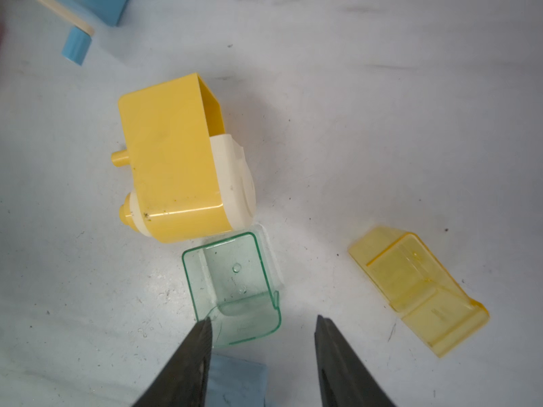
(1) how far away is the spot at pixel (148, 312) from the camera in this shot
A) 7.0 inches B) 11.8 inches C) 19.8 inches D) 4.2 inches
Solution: A)
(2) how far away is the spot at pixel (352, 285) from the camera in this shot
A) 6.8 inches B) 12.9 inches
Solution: A)
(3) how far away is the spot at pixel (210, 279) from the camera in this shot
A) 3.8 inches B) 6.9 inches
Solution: B)
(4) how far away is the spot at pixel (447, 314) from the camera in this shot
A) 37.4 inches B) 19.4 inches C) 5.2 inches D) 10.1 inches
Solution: C)
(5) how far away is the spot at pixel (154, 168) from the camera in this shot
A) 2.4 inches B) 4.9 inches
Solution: B)
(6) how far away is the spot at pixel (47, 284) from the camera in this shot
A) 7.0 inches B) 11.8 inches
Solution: A)
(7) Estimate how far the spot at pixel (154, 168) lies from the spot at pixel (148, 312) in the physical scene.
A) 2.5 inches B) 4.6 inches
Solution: B)
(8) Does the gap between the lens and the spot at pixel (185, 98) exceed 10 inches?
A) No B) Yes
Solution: A)
